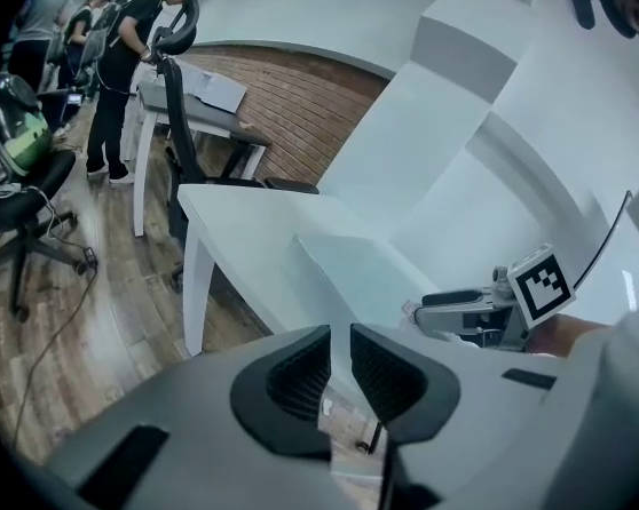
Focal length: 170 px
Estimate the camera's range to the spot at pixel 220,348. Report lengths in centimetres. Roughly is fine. 72 centimetres
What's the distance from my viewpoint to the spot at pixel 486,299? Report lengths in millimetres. 154 millimetres
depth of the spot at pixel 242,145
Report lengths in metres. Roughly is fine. 0.88 metres
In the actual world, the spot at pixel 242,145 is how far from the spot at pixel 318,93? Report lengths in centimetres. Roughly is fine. 58 centimetres
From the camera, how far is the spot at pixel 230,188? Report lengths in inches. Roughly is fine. 12 inches
